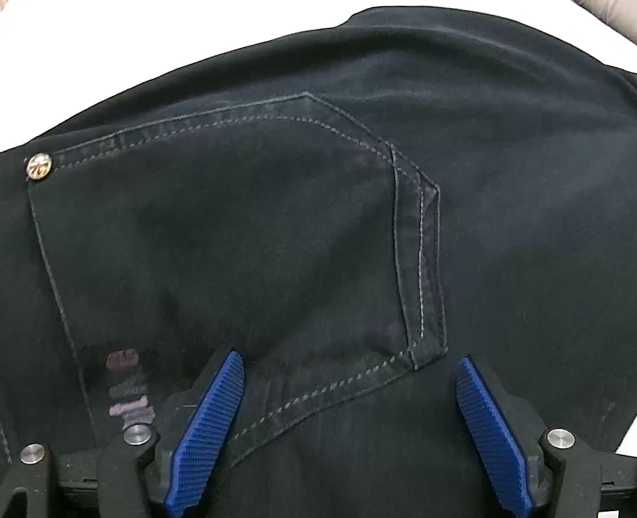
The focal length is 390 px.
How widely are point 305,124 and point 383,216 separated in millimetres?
47

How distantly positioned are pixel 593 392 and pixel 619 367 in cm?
1.9

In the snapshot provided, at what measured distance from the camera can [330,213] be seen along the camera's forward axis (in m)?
0.136

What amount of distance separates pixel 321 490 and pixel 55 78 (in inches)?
12.20

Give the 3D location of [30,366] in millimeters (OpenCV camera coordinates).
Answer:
(-91, 33, 94)

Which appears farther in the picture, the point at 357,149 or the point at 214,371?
the point at 357,149

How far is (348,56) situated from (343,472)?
17.3 centimetres

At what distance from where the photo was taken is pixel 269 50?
0.159 m

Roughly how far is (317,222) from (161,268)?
0.179ft

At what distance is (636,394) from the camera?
11.7 cm

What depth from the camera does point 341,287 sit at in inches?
5.08

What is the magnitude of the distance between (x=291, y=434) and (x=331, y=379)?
21mm

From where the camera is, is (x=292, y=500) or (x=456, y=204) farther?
(x=456, y=204)

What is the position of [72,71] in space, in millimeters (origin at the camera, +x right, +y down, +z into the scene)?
(-189, -140, 225)

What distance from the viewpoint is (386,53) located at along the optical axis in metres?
0.173

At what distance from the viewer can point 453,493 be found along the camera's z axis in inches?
3.87

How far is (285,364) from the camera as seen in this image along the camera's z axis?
11.8 centimetres

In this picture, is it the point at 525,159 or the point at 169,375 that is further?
the point at 525,159

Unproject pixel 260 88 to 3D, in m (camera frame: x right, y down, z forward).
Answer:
(-0.026, -0.074, 0.158)

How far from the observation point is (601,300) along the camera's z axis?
135 millimetres

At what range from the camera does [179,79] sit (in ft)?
0.485
